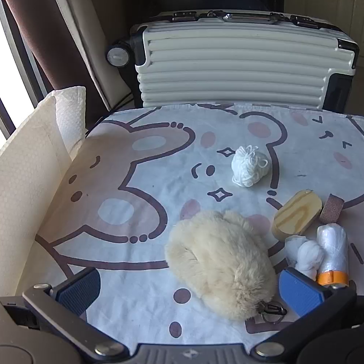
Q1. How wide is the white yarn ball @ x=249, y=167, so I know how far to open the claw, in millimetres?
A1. 65 mm

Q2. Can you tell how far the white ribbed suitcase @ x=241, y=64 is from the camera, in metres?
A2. 0.49 m

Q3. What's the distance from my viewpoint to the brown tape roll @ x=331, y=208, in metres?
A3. 0.34 m

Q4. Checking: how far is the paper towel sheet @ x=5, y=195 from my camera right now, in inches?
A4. 13 in

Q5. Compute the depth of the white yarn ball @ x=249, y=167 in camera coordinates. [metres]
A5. 0.40 m

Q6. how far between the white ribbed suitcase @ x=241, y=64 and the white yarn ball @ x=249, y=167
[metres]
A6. 0.25 m

